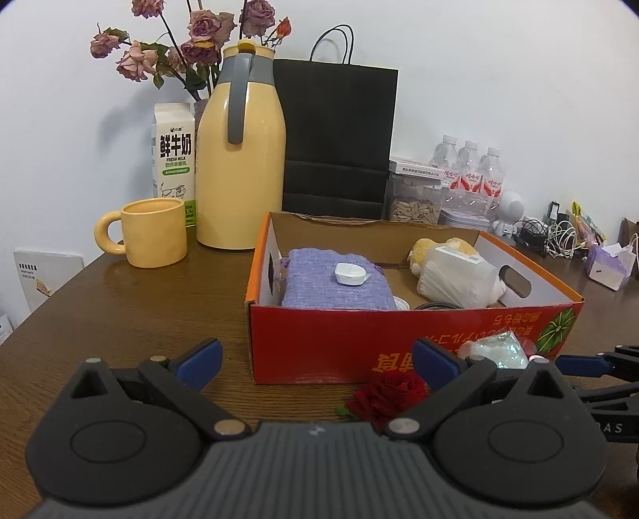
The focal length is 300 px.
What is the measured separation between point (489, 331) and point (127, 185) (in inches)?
30.86

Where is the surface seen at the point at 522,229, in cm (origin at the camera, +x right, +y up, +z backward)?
(53.9, 9.8, -65.0)

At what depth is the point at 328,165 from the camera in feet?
1.720

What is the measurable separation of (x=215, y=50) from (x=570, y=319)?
0.603 metres

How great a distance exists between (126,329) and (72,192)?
2.245 feet

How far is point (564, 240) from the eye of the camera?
23.87 inches

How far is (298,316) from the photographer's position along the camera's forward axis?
0.176 meters

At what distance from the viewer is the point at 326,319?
0.178m

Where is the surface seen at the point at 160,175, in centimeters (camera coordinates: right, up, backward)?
(-27.2, 15.8, -44.7)

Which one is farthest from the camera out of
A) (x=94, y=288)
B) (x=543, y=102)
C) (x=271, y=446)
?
(x=543, y=102)

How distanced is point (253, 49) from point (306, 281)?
1.086 ft

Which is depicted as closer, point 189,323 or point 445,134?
point 189,323

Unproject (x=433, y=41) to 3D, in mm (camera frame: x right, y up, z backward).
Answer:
(267, 519, -504)

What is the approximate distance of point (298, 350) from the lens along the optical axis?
0.188m

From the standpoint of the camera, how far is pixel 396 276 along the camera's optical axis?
15.64 inches

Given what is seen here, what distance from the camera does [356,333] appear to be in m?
0.186

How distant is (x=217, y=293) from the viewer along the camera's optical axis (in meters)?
0.318

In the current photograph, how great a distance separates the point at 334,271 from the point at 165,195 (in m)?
0.365

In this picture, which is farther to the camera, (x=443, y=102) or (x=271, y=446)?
(x=443, y=102)

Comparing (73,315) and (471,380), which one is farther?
(73,315)

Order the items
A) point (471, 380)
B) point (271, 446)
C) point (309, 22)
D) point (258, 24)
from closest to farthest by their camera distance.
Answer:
1. point (271, 446)
2. point (471, 380)
3. point (258, 24)
4. point (309, 22)

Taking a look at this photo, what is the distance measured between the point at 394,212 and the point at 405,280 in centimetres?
20.9

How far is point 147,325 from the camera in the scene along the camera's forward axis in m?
0.248
